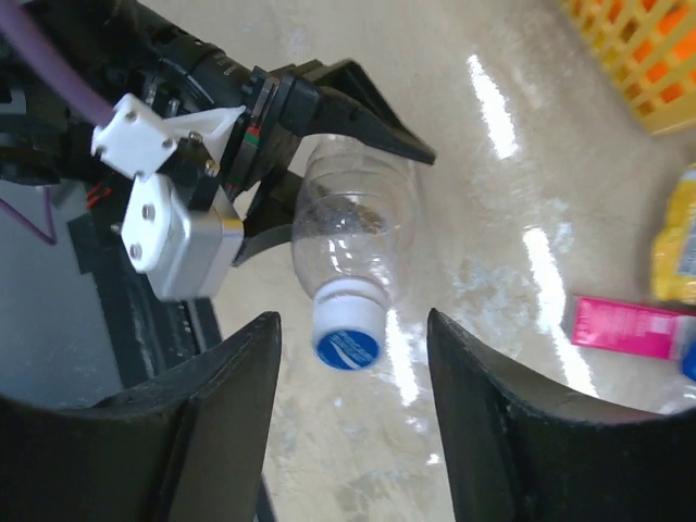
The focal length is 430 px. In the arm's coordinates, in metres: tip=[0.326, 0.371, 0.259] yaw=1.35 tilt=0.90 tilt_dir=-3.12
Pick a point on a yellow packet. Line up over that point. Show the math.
Yellow packet: pixel (676, 245)
Going straight down, the gripper lands at: (366, 313)
Gap right in the picture ≈ 0.174 m
Gap up in the picture ≈ 0.031 m
Picture right, in the arm's axes = (cos(yaw), sin(yaw)) = (cos(1.35), sin(1.35)) = (0.219, 0.976)
Picture up, in the arm's axes = (-sin(yaw), cos(yaw)) = (-0.976, 0.219)
Move = gap right * picture right + gap up * picture up = 0.174 * (0.219, 0.976) + 0.031 * (-0.976, 0.219) = (0.008, 0.177) m
New position = tip + move = (0.326, 0.371) + (0.008, 0.177) = (0.334, 0.548) m
Distance to move = sqrt(0.008^2 + 0.177^2) = 0.177 m
Lined up already (within 0.02 m)? 0.177 >= 0.02, so no
